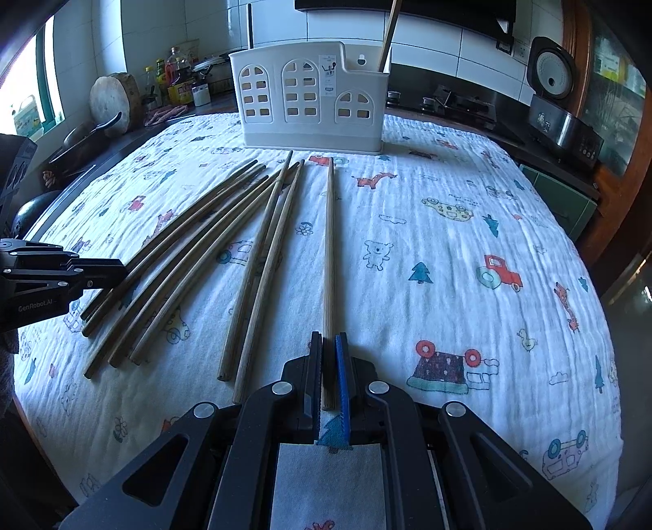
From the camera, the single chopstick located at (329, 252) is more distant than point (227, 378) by 5.2 centimeters.
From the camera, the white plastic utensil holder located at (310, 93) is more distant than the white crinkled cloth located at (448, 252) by 6.0 centimeters.
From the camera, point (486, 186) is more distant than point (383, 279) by 9.4 centimeters.
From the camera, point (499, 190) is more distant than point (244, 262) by 8.4 centimeters.
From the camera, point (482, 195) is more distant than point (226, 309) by 9.0 centimeters.
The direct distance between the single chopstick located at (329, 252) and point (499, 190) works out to 25.4 centimeters.
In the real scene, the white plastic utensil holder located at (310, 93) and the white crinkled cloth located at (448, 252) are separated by 22.9 centimeters, point to point.
